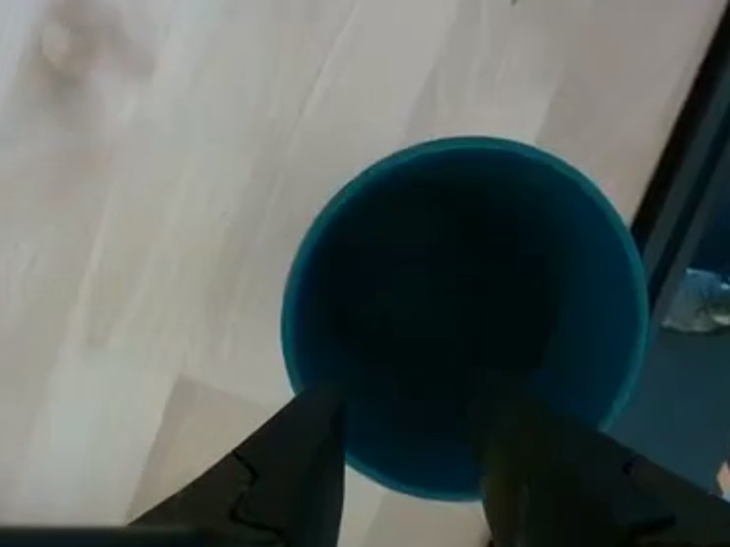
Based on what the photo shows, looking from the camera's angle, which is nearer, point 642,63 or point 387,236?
point 387,236

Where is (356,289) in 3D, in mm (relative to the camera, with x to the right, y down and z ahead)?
(-3, 5, 214)

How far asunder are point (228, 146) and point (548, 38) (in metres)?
0.125

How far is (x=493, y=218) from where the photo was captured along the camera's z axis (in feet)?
0.669

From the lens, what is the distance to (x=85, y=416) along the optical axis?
238 mm

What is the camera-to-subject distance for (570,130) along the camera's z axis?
0.808 ft

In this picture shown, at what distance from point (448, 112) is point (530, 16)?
0.151 feet

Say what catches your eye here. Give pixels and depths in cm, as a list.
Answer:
- dark green cup (466, 302): 21.5 cm

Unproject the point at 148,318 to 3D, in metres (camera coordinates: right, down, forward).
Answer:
(-0.082, 0.017, 0.237)

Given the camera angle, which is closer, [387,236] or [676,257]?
[387,236]

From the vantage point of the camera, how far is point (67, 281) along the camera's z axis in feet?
0.760

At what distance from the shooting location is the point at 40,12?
0.220 m

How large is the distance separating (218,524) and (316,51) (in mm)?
203

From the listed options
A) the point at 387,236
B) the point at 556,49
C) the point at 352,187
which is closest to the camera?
the point at 352,187

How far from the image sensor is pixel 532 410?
87mm

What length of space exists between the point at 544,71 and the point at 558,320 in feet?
0.362

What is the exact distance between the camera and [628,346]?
0.144 meters

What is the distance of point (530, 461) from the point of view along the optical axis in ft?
0.253
